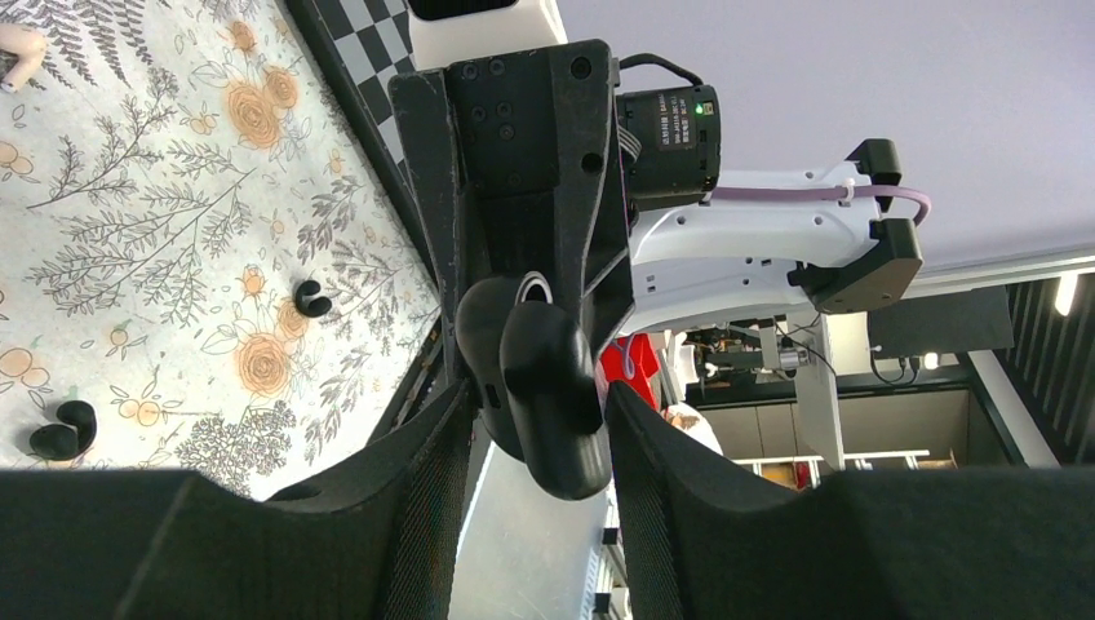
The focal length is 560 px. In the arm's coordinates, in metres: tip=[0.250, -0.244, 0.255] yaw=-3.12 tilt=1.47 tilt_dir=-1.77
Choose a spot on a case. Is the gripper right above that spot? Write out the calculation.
Case: pixel (549, 386)
Where the gripper would land: (41, 456)
Error right in the picture ≈ -0.017 m (measured parallel to the ground, though from here the point appears right of the landing spot)
Error up in the picture ≈ -0.007 m (measured parallel to the ground, though from here the point appears above the landing spot)
Picture right, in the arm's axes = (cos(yaw), sin(yaw)) = (cos(-3.12), sin(-3.12)) = (-1.000, -0.022)
Picture up, in the arm's axes = (-sin(yaw), cos(yaw)) = (0.022, -1.000)
Move = error right × picture right + error up × picture up = -0.017 × (-1.000, -0.022) + (-0.007) × (0.022, -1.000) = (0.017, 0.007) m
Goal = tip + move = (0.250, -0.244) + (0.017, 0.007) = (0.267, -0.237) m
Length of the move = √(0.017² + 0.007²) = 0.018 m
Lined up (within 0.02 m)? 0.018 < 0.02, so yes
